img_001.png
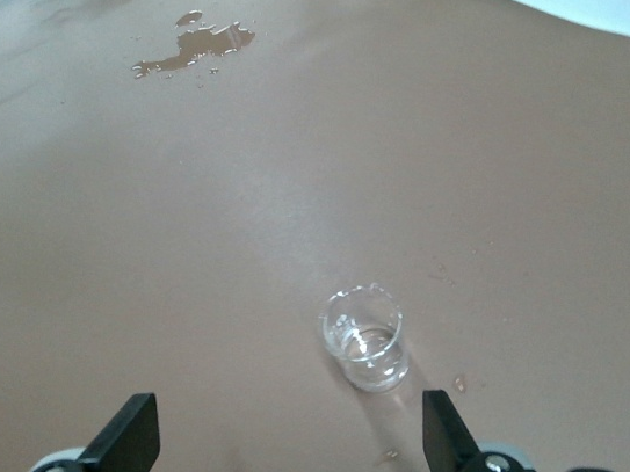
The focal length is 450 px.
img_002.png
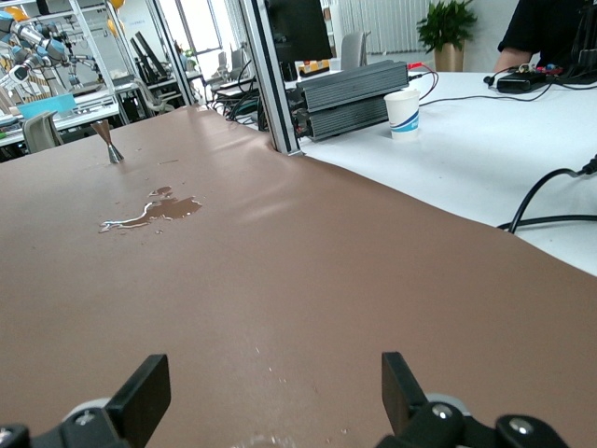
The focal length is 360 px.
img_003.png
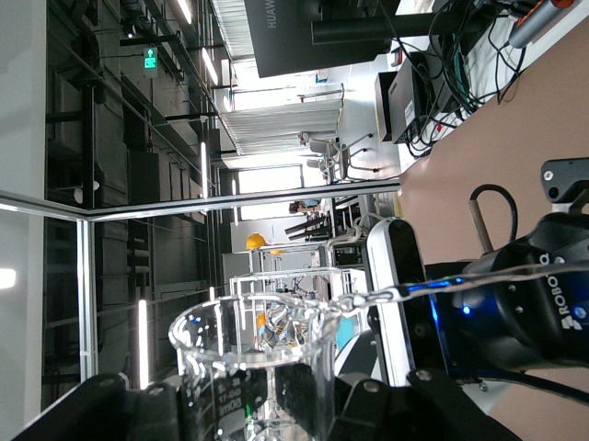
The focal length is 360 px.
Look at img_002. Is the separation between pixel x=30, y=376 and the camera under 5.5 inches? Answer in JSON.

{"estimate": false}

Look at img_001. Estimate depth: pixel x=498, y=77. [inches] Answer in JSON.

{"estimate_in": 17.1}

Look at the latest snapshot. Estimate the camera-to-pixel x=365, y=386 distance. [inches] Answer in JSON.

{"estimate_in": 4.1}

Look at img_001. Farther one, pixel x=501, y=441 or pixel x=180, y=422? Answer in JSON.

{"estimate": "pixel x=180, y=422"}

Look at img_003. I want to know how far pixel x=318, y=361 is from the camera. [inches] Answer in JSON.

{"estimate_in": 4.0}

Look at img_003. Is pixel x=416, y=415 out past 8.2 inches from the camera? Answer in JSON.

{"estimate": false}

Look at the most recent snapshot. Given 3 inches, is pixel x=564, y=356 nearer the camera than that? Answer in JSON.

{"estimate": false}

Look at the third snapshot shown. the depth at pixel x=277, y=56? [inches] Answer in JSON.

{"estimate_in": 33.1}

